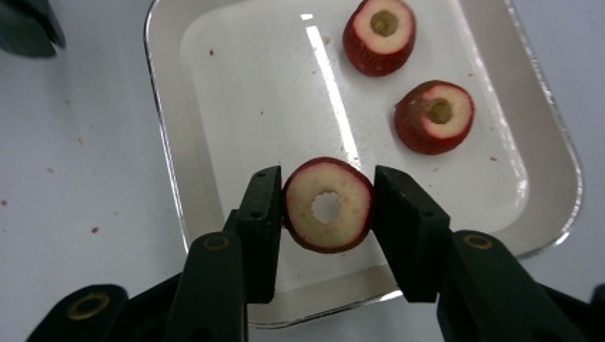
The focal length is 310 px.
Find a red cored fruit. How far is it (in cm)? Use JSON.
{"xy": [343, 224], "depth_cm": 8.2}
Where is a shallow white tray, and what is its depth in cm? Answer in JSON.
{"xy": [267, 103], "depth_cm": 14.0}
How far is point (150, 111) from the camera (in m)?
0.143
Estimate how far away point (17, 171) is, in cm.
14.0
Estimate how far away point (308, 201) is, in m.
0.084
